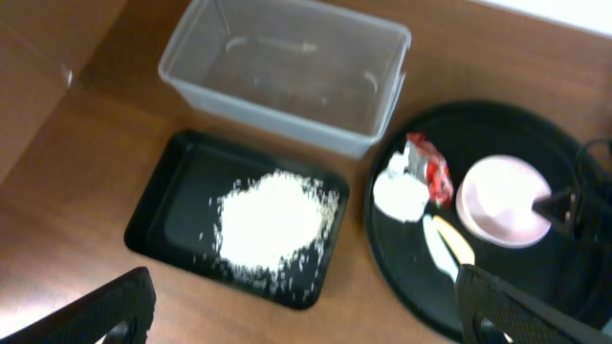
<question>How far is the shallow black tray at (203, 163) from my fingertips?</question>
<answer>41.3 cm</answer>
